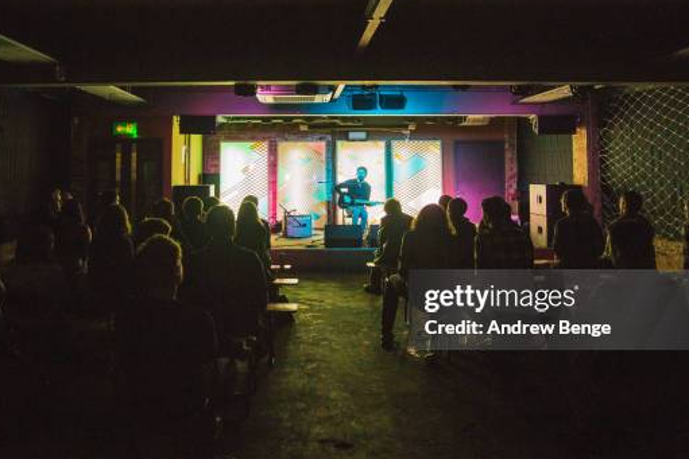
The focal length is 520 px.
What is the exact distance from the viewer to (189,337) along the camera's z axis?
2242mm

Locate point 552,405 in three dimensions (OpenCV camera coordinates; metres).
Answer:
(1.45, 1.24, 3.68)

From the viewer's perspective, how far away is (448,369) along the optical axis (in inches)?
177

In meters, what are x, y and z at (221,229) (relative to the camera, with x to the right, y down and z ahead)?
(-0.78, 0.00, 3.28)

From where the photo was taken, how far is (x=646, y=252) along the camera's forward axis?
11.9 feet

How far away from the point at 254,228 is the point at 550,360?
2.97m

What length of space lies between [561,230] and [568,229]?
0.06 metres

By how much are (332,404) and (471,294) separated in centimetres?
174

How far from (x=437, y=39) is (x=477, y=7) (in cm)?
83

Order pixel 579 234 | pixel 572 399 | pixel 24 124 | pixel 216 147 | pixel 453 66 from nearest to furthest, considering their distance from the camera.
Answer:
1. pixel 572 399
2. pixel 579 234
3. pixel 453 66
4. pixel 24 124
5. pixel 216 147

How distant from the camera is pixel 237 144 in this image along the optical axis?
520 inches

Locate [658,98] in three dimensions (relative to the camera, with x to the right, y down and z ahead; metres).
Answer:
(4.57, -1.91, 7.57)

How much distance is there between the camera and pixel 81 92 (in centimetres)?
889

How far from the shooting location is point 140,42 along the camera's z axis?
19.3 ft

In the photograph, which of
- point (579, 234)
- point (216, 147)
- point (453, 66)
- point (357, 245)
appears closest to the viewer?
point (579, 234)

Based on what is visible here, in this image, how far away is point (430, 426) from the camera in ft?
11.0

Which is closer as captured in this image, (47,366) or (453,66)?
(47,366)

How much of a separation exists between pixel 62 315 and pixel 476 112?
7.34 metres

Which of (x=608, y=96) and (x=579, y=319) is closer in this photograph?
(x=579, y=319)

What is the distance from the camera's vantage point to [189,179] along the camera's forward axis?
1116 cm

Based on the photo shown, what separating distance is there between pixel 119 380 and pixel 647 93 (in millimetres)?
8305

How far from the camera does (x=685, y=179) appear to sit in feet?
22.9

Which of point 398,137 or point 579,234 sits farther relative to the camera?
point 398,137
